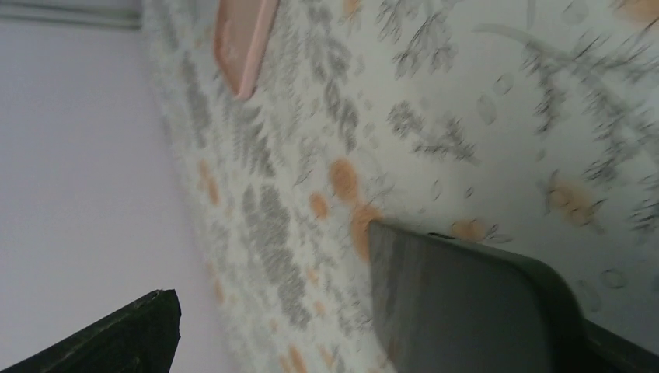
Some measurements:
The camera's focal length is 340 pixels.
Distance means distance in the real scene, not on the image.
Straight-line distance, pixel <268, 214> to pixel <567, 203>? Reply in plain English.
It's about 25.2 cm.

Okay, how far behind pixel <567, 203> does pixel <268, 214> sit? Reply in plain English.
by 20.5 cm

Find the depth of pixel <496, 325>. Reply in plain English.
Somewhere near 8.1 cm.

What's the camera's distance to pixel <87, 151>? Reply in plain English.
It's 54.6 cm away.

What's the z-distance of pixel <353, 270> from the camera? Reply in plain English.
About 23.3 cm from the camera.

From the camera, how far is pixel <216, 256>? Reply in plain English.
The depth is 50.2 cm.

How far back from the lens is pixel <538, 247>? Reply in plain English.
13.1 cm from the camera.

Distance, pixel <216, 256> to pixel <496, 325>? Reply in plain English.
Best guess: 47.7 cm.

